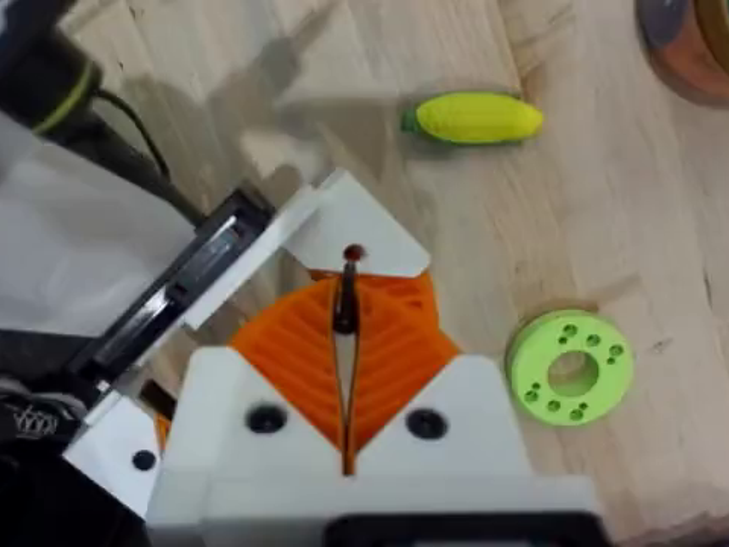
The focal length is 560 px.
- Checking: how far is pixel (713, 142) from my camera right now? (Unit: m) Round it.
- About 0.39 m
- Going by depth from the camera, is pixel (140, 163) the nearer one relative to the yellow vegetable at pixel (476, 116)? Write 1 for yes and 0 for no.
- 1
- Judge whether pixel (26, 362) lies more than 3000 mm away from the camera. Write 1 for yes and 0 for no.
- 0
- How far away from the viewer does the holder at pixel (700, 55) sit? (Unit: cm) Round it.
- About 30 cm
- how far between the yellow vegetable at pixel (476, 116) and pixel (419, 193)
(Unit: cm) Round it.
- About 7 cm
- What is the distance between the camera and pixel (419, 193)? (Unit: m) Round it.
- About 0.39 m
